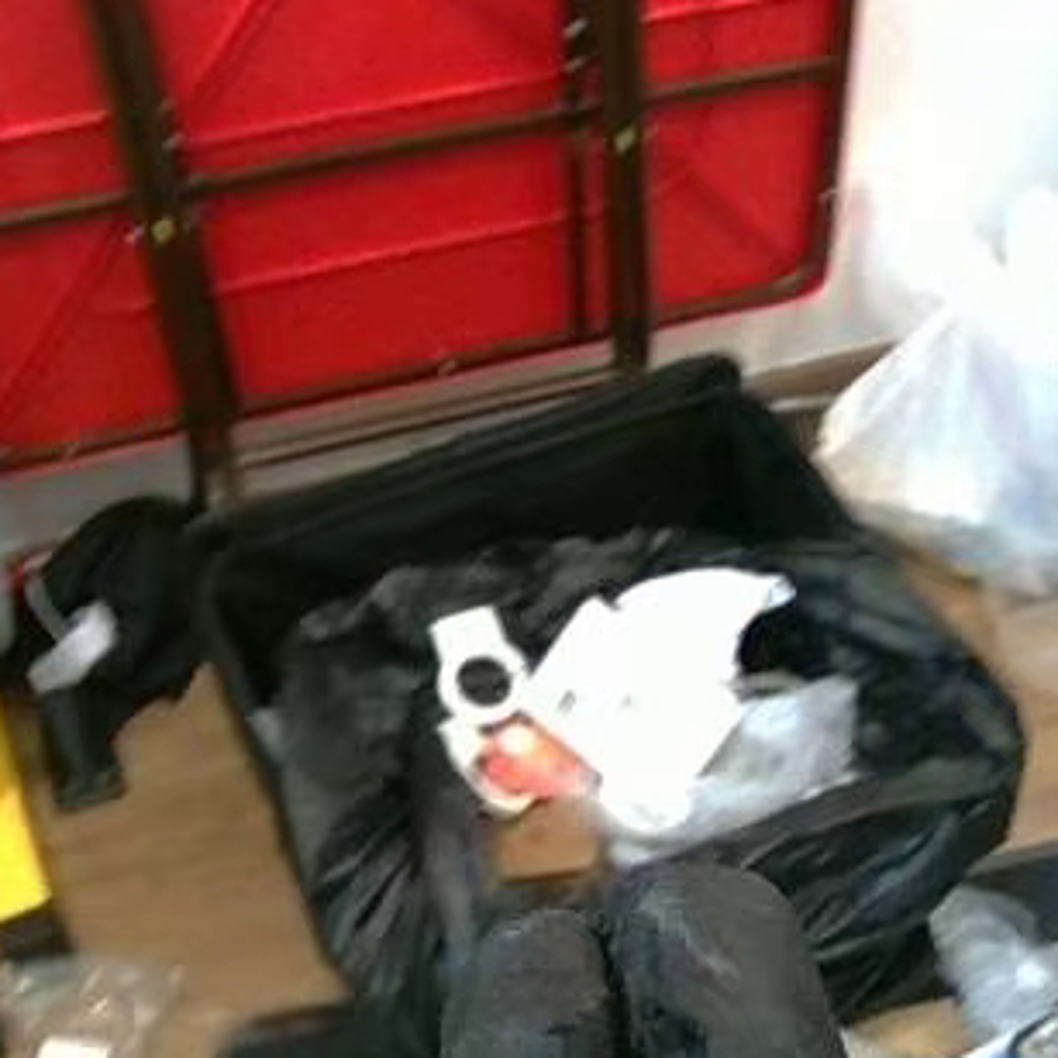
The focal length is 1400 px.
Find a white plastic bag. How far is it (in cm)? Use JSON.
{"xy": [952, 449], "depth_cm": 135.8}
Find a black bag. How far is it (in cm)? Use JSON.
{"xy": [363, 811], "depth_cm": 92.8}
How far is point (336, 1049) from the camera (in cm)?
106.7
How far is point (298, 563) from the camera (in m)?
1.054
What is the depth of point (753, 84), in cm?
124.5
